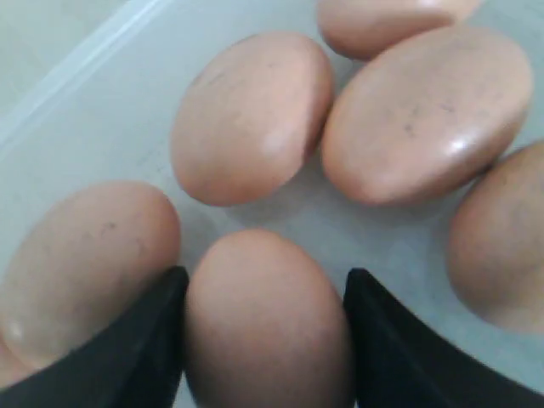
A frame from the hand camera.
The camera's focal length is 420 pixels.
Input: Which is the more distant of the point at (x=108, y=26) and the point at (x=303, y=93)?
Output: The point at (x=108, y=26).
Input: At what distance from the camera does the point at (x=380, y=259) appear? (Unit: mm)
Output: Roughly 132 millimetres.
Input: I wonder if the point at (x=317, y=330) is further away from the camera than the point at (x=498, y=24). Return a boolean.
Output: False
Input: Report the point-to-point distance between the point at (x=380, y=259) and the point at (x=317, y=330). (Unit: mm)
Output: Roughly 52 millimetres.
